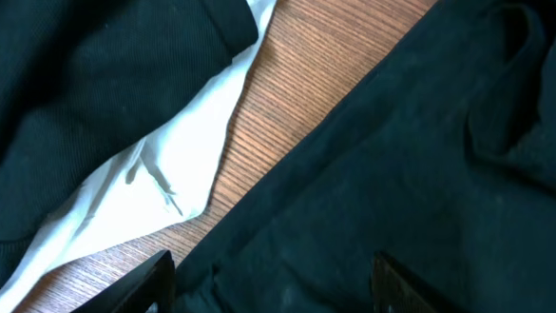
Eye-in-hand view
Operator: Say whether the point at [518, 85] sits closer to the lens than the point at [229, 6] does.
Robot: No
Operator: the point at [278, 136] vs the point at [98, 69], which is further away
Robot: The point at [278, 136]
Operator: What's the distance from my viewpoint to the point at [91, 76]?
Robot: 11.8 centimetres
Operator: Find the depth of the point at [232, 161].
Robot: 15.6 centimetres
